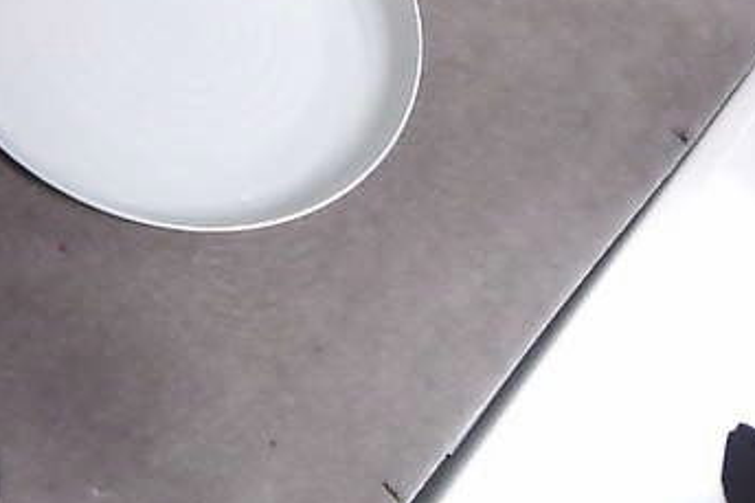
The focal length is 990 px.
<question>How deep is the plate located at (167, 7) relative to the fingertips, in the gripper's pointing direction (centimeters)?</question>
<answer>Looking down the gripper's axis, the fingertips are behind the plate located at (167, 7) by 28.0 cm.</answer>
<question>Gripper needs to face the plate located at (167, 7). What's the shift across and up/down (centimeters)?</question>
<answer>Getting the TCP in line with the plate located at (167, 7) takes 7.6 cm left and 1.2 cm up.</answer>
